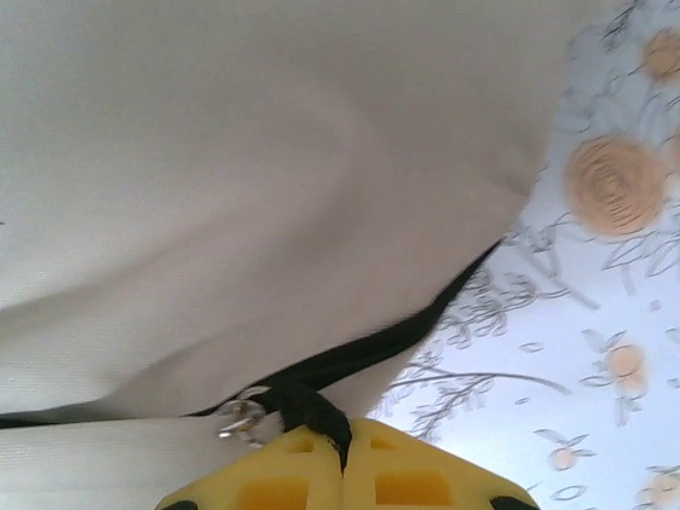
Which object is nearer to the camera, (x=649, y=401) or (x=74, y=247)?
(x=74, y=247)

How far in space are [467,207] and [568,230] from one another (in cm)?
4.0

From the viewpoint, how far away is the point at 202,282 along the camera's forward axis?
153 mm

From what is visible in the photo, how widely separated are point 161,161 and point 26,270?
0.179 ft

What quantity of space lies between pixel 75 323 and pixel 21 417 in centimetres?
3.6

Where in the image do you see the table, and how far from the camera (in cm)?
(623, 340), 17.3 cm

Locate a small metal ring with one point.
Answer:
(238, 419)

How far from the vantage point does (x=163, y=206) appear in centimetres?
15.3

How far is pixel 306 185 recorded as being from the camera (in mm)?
159

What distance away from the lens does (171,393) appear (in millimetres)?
154

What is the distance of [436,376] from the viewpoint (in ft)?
0.55

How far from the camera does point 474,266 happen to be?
0.17 metres

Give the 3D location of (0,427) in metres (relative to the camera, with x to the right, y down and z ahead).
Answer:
(-0.109, 0.055, 0.148)

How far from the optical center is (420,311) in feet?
0.54

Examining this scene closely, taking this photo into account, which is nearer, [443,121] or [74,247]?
[74,247]

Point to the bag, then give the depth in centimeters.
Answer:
(189, 157), 15.6 centimeters

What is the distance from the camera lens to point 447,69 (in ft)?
0.56

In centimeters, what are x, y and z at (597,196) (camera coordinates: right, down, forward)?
(9.6, -2.2, 17.7)

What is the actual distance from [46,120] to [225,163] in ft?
0.20
